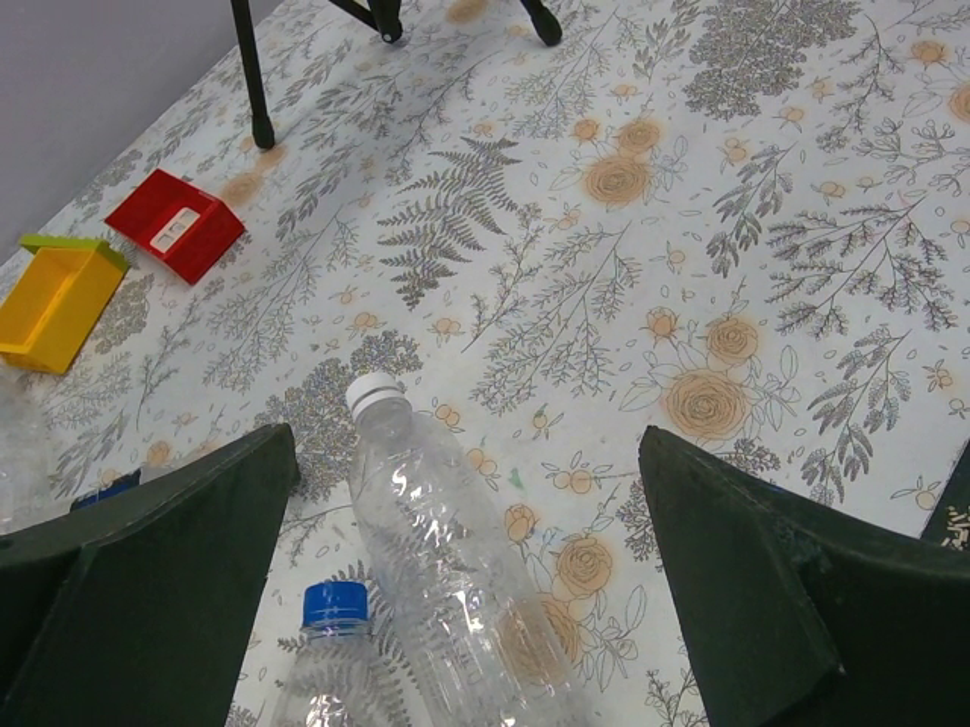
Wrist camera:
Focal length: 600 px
Prompt: Suppose the image is rotated 180 degrees. Which of the white cap at <375, 394> or the blue cap at <335, 605> would end up nearer the top edge?
Response: The blue cap.

Prompt: With y measured upward from the image's bottom edge, which of the blue cap at <335, 605> or the white cap at <375, 394> comes first when sorting by y descending?
Response: The white cap.

